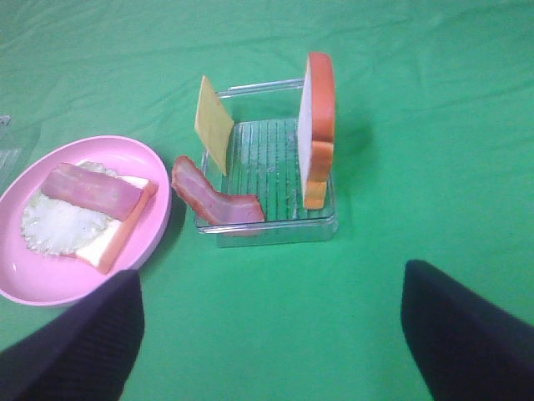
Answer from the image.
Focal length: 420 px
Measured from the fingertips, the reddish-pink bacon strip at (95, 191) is 15 inches away.
